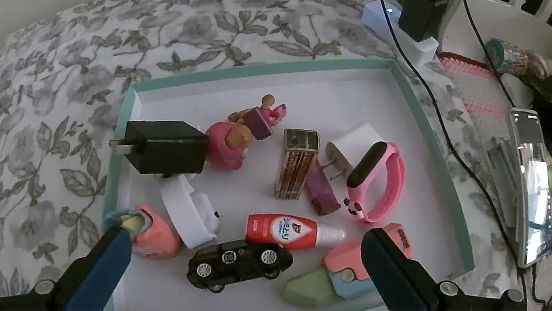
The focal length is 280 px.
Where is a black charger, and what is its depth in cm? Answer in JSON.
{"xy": [167, 146], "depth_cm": 17.8}
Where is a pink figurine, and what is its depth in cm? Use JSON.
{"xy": [227, 143], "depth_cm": 21.4}
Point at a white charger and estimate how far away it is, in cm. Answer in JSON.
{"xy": [347, 151], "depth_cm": 21.2}
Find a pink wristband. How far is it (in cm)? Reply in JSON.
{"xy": [380, 186], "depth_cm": 22.2}
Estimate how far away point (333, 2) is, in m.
0.380
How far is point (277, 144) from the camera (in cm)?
25.3
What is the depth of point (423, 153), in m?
0.227
